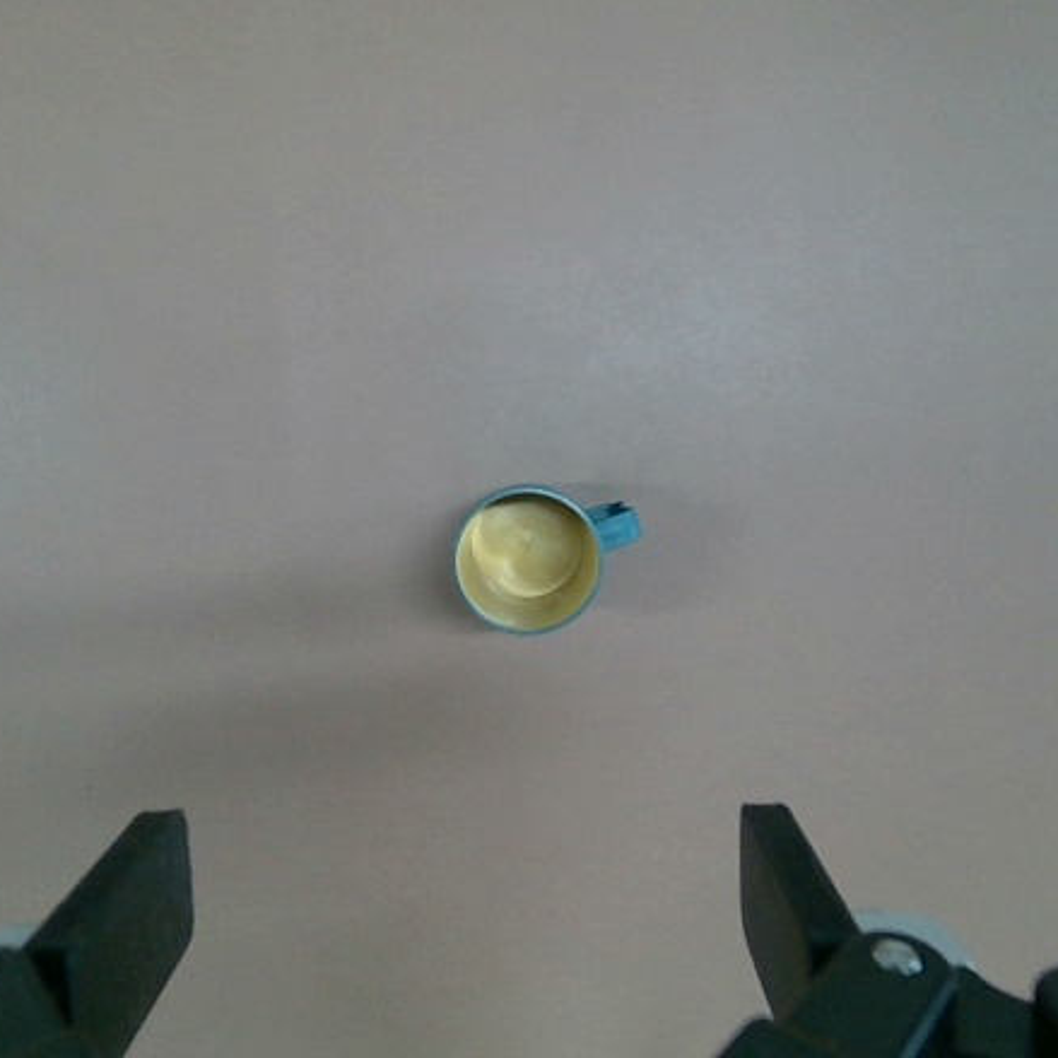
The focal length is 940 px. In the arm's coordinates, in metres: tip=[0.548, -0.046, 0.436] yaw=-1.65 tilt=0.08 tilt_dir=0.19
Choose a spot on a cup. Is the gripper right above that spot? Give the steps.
Cup: at (531, 550)
Going straight down, the gripper lands at: (520, 549)
Gap right in the image ≈ 0.007 m
Gap up in the image ≈ 0.000 m
Image right, in the arm's axes = (cos(yaw), sin(yaw)) = (cos(-1.65), sin(-1.65)) = (-0.079, -0.997)
Image up, in the arm's axes = (-sin(yaw), cos(yaw)) = (0.997, -0.079)
Move = gap right × image right + gap up × image up = 0.007 × (-0.079, -0.997) + 0.000 × (0.997, -0.079) = (-0.001, -0.007) m
Target = tip + move = (0.548, -0.046) + (-0.001, -0.007) = (0.547, -0.053) m
Length of the move = √((-0.001)² + (-0.007)²) = 0.007 m
Lined up (within 0.02 m)? 0.007 < 0.02, so yes
